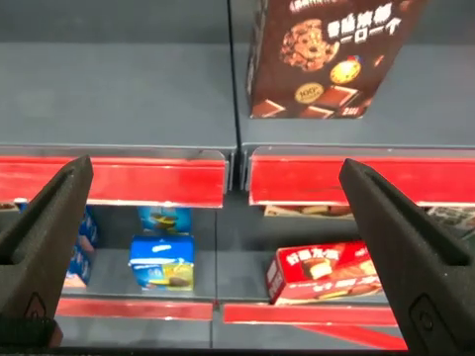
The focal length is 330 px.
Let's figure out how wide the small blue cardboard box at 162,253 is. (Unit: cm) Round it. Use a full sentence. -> The real width of the small blue cardboard box at 162,253 is roughly 9 centimetres.
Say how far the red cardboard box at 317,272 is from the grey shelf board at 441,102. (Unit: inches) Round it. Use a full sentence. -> Going straight from the red cardboard box at 317,272 to the grey shelf board at 441,102 covers 11 inches.
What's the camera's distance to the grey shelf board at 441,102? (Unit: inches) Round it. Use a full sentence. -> Measured from the camera, the grey shelf board at 441,102 is 10 inches away.
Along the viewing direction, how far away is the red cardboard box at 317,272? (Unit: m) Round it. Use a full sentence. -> The z-distance from the camera to the red cardboard box at 317,272 is 0.47 metres.
